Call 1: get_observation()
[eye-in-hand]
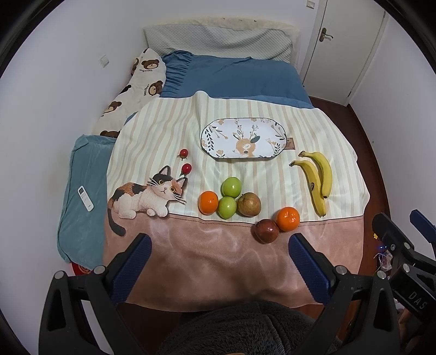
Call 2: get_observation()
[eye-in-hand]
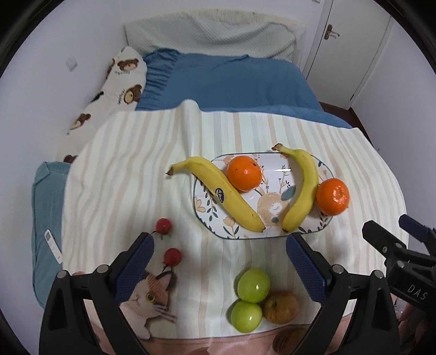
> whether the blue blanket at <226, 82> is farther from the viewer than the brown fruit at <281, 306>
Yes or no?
Yes.
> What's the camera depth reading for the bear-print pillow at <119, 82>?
78.7 cm.
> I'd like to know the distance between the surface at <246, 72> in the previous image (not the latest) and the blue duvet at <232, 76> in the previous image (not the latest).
15.0 cm.
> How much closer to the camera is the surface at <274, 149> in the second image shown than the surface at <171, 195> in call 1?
8.0 cm.
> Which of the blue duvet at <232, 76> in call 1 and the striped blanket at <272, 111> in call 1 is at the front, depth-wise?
The striped blanket.
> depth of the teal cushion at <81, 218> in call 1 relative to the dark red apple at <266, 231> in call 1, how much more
26.6 cm.
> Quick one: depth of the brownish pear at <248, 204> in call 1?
35.9 cm.
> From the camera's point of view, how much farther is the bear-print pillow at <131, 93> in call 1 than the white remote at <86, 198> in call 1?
32.0 cm.
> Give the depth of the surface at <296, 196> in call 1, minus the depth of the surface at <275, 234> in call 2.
10.3 cm.
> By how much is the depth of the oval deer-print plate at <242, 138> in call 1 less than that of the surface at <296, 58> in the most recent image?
63.0 cm.
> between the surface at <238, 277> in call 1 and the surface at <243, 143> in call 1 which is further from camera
The surface at <243, 143> in call 1.
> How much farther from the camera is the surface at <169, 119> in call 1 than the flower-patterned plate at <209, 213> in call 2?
21.2 cm.
